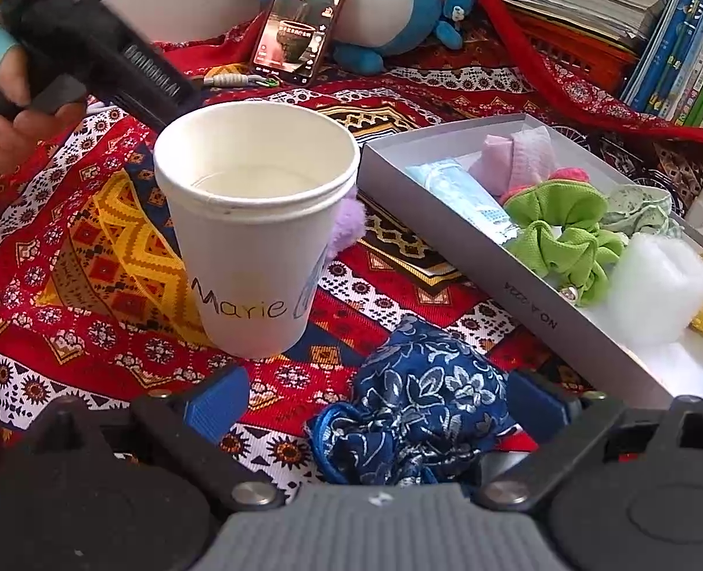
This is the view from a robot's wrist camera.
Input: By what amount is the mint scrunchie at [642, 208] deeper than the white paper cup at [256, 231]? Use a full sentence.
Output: The depth gap between the white paper cup at [256, 231] and the farther mint scrunchie at [642, 208] is 0.128 meters.
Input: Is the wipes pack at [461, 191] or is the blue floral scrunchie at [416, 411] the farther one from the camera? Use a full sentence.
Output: As for the wipes pack at [461, 191] and the blue floral scrunchie at [416, 411], the farther away is the wipes pack.
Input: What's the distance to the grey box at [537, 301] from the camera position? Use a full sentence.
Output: Seen from the camera, the grey box at [537, 301] lies at a depth of 0.218 meters.
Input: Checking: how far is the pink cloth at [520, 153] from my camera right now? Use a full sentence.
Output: The pink cloth at [520, 153] is at a depth of 0.295 meters.
